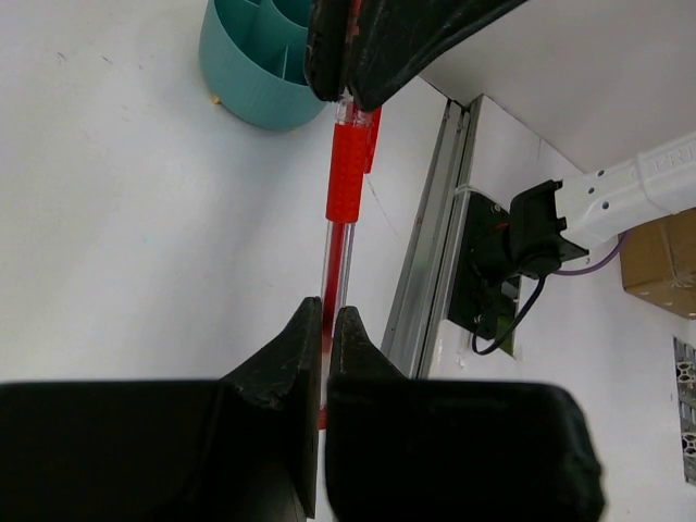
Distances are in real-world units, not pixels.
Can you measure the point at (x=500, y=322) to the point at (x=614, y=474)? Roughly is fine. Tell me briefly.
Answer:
Looks like 276 millimetres.
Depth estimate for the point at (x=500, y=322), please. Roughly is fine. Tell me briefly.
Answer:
About 543 millimetres from the camera.
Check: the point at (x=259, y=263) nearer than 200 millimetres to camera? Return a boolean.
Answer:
false
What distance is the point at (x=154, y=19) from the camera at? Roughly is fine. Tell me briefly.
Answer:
Around 444 millimetres.
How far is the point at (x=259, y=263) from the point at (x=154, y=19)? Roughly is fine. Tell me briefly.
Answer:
Best guess: 283 millimetres.
